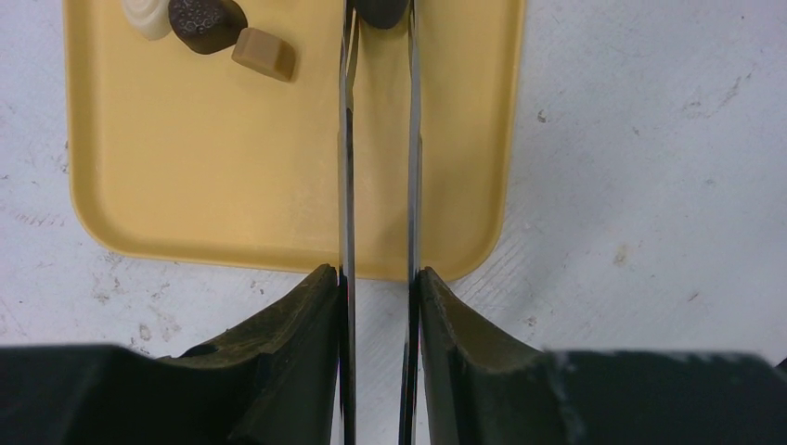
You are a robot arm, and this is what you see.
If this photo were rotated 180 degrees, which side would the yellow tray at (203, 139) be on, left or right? right
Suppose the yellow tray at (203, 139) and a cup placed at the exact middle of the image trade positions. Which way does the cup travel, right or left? left
